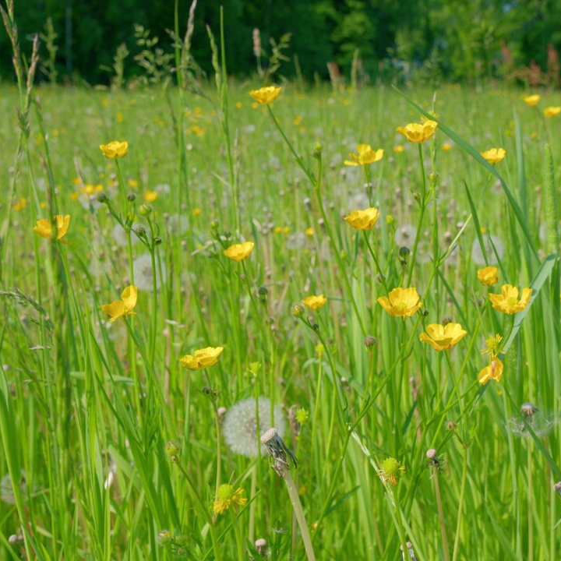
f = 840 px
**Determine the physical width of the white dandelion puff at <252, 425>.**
Roughly 4.3 centimeters

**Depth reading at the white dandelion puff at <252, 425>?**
Roughly 55.0 centimeters

